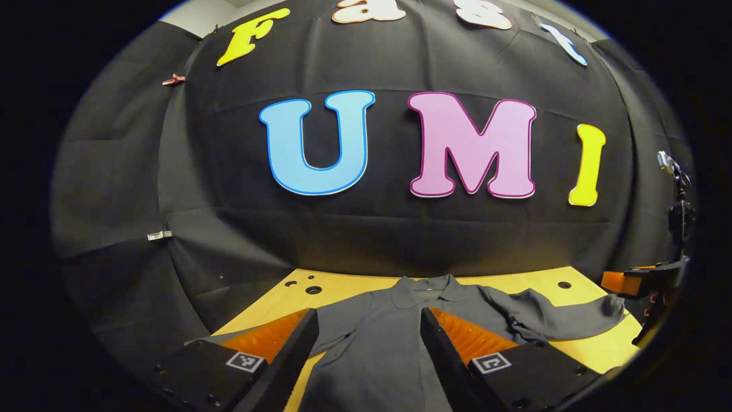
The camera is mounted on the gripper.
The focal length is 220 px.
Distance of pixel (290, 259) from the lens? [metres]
Pixel (290, 259) sits about 0.735 metres away.

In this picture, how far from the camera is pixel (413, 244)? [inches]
24.0 inches.

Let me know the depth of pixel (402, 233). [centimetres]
I'd estimate 60.3 centimetres.

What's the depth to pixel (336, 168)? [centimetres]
56.0 centimetres or so.

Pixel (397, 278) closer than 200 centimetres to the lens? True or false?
True.

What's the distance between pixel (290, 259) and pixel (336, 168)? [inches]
The distance is about 16.6 inches.

